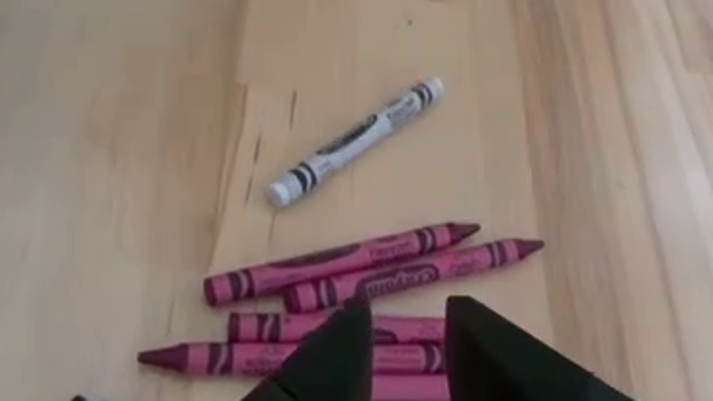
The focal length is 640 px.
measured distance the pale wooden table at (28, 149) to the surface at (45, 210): 2.1 cm
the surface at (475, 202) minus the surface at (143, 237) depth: 4.1 cm
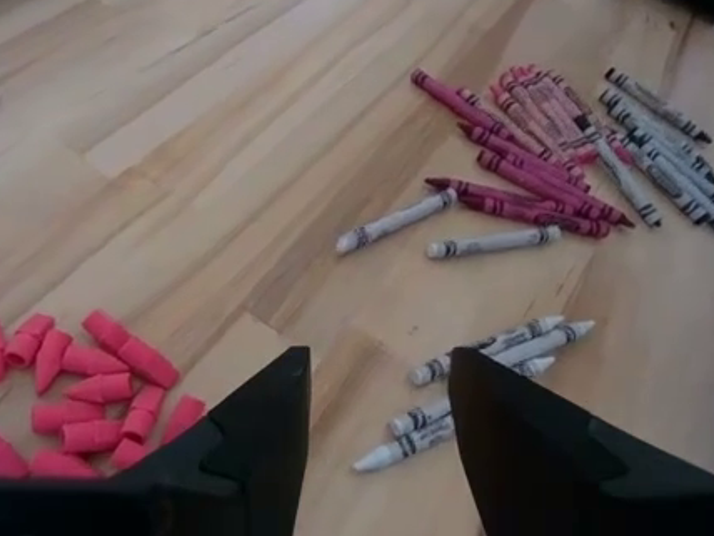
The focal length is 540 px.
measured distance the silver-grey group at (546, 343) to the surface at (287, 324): 12.7 cm
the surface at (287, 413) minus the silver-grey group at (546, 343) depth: -19.2 cm
